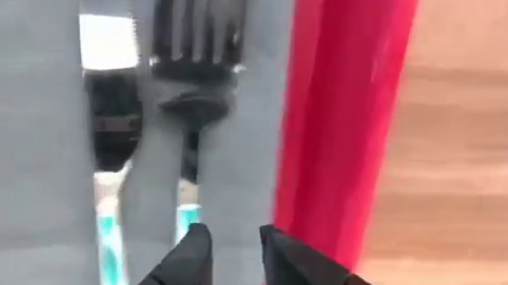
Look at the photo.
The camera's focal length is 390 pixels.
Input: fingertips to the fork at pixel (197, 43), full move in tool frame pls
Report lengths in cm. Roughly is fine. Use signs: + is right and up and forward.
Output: [-1, +5, +3]
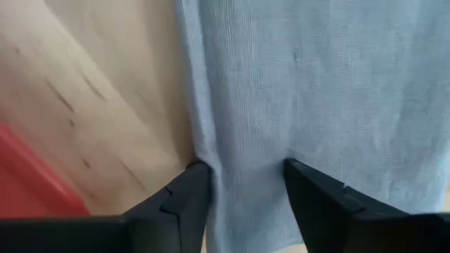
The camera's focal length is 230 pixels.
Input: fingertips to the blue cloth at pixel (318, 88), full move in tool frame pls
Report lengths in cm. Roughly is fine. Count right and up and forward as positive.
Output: [+3, +4, +1]
